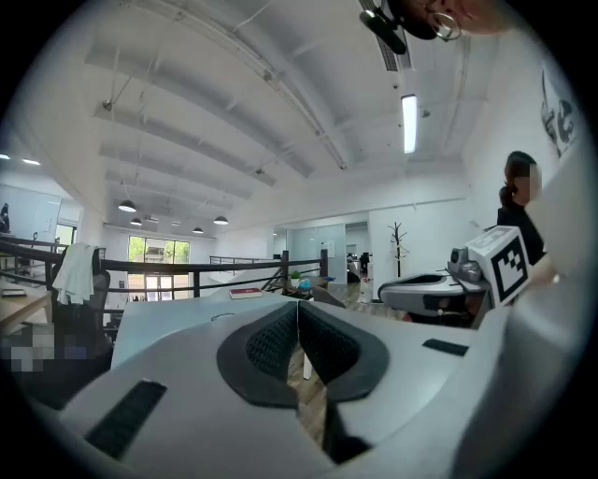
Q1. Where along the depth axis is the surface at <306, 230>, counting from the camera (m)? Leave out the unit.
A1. 6.234

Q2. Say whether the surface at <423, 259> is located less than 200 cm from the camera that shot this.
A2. No.

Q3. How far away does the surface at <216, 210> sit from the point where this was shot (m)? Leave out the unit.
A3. 6.158

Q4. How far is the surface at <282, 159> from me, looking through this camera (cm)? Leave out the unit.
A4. 343.1

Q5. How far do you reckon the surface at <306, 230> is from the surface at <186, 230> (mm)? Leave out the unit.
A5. 5612

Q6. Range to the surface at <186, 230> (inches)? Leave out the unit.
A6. 217.4

